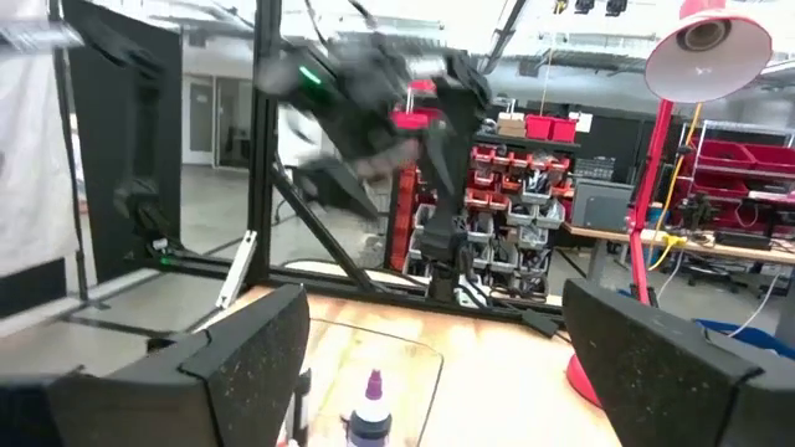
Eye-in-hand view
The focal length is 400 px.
Question: Along the tool's up/down axis, how far is the small bottle near (368, 424) from the gripper's pointing line, in mm? Return JSON. Positive means up.
Answer: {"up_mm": -200}

Question: How far do the fingertips need to slide left or right to match up with the small bottle near (368, 424), in mm? Return JSON. Count left as positive.
Answer: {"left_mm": 36}

